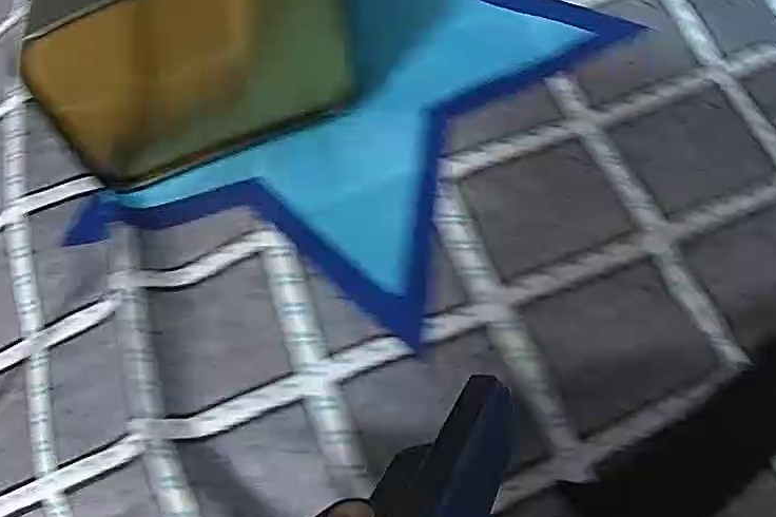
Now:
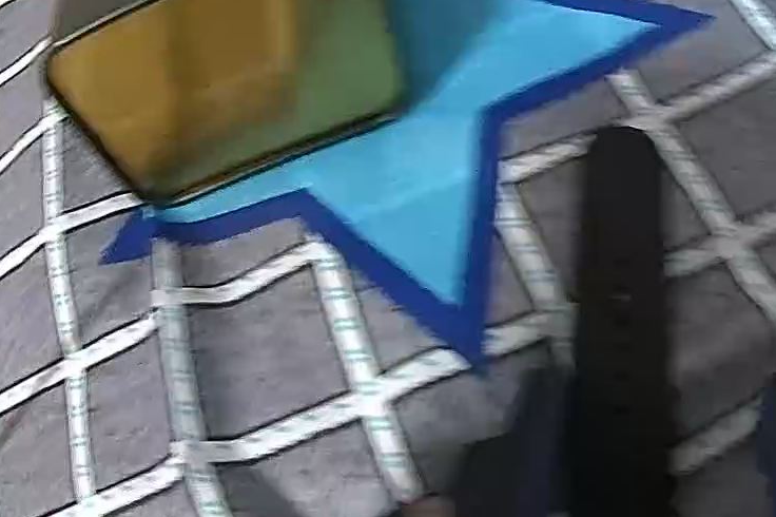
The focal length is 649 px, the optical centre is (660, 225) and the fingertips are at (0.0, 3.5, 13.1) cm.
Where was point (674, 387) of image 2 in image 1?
[604, 373]
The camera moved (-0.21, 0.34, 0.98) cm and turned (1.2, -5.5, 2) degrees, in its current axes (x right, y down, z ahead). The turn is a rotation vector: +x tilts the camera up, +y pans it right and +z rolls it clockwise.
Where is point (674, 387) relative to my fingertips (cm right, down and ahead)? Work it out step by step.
Match in image 1: (604, 373)
Lens distortion: small
With the camera's turn undone = (604, 373) rotated by (-1.2, 5.5, -2) degrees = (672, 388)
Disparity in x = 672 - 674 = -2 px, too small to triangulate
Estimated depth ≈ 12.8 cm
Right of the camera = (x - centre x) × depth / focal length = (674 - 660) × 12.8 / 649 = 0.3 cm
Down from the camera = (y - centre y) × depth / focal length = (387 - 225) × 12.8 / 649 = 3.2 cm
Offset = (right, down, depth) - fingertips = (0.3, 3.2, 12.8) - (0.0, 3.5, 13.1) = (0.3, -0.3, -0.3) cm
Between the fingers? yes
